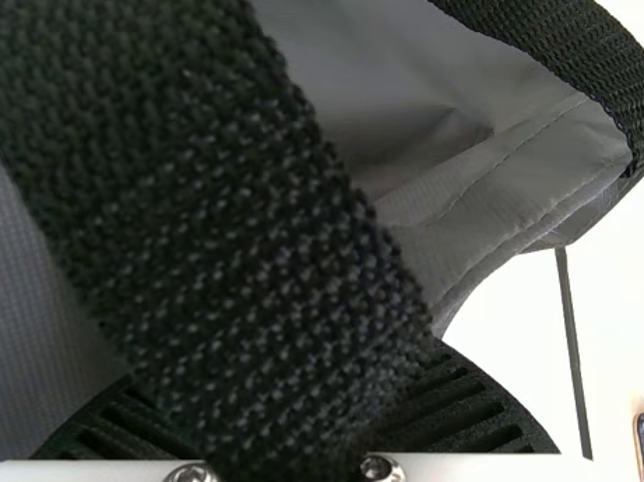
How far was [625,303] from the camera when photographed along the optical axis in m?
0.560

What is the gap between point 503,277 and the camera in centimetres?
45.9

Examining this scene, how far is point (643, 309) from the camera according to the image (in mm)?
578

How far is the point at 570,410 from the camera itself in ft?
1.538

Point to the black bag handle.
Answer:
(211, 221)

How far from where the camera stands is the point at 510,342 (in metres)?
0.445

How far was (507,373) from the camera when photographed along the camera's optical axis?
43.4 centimetres

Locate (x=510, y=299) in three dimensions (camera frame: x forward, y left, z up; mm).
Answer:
(458, -162, -50)

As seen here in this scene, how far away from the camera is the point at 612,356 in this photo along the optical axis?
52.4 centimetres

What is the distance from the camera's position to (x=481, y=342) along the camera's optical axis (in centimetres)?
42.6

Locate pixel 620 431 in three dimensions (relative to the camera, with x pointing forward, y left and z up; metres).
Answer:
(0.504, -0.292, -0.185)
